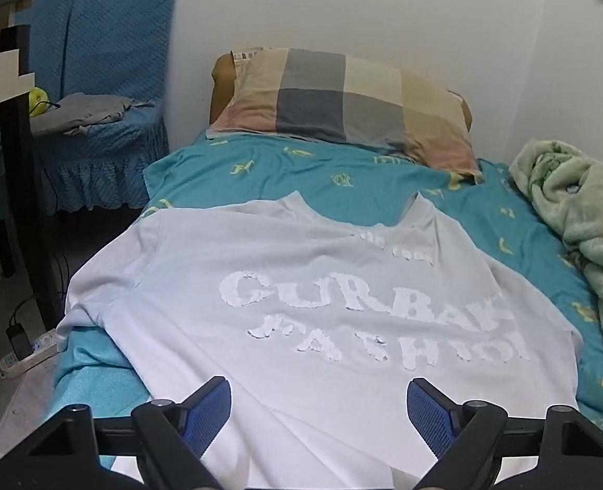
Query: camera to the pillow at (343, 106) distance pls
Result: 99 cm
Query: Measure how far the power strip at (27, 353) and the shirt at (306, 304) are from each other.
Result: 73 cm
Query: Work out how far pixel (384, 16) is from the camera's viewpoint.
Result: 116 cm
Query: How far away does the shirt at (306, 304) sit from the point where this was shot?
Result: 37 cm
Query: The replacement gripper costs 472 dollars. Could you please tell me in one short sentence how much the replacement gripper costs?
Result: The replacement gripper costs 472 dollars.
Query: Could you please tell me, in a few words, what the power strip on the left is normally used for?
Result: Powering several electrical devices
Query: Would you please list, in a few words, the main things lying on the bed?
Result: White shirt, checked pillow, pale green blanket
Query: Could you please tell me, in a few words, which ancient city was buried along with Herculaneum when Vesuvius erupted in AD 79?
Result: Pompeii
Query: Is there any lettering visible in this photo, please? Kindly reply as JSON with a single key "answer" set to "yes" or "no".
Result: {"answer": "yes"}
